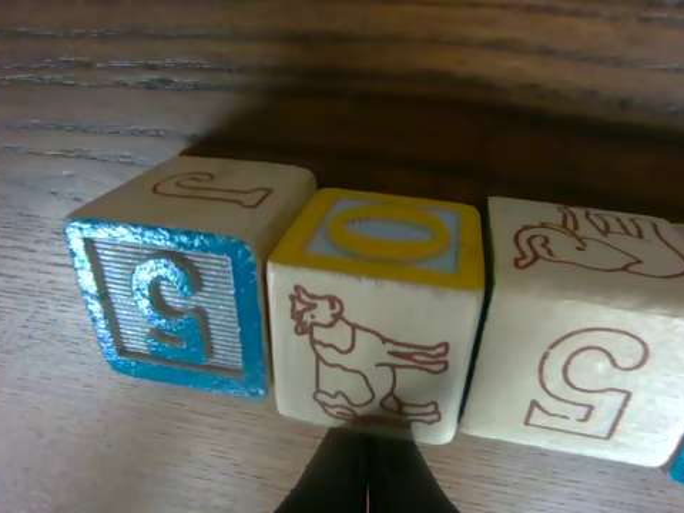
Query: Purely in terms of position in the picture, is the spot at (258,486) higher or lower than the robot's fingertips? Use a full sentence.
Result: In the picture, the spot at (258,486) appears lower than the robot's fingertips.
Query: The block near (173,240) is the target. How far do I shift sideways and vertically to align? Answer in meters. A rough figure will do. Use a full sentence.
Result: Lining up the fingers on the block near (173,240) means moving them 0.03 m left and 0.05 m up.
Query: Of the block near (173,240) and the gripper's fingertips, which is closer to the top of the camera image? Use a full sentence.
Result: The block near (173,240) is nearer the top of the camera image than the gripper's fingertips.
